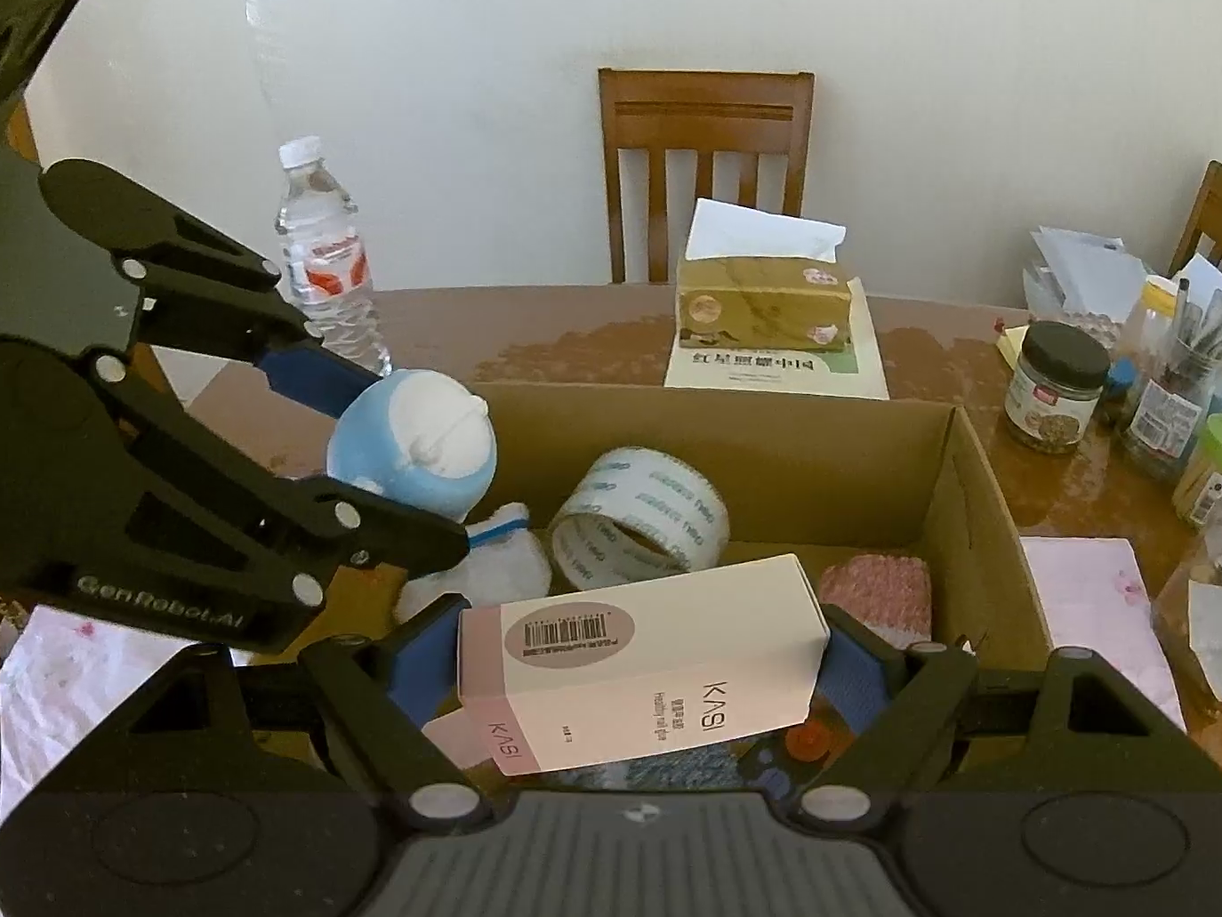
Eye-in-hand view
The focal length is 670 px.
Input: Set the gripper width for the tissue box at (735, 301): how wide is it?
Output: 7.1cm
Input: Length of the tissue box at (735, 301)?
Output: 12.9cm
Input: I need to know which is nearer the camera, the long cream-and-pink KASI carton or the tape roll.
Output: the long cream-and-pink KASI carton
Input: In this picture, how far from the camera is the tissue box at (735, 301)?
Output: 47.9cm
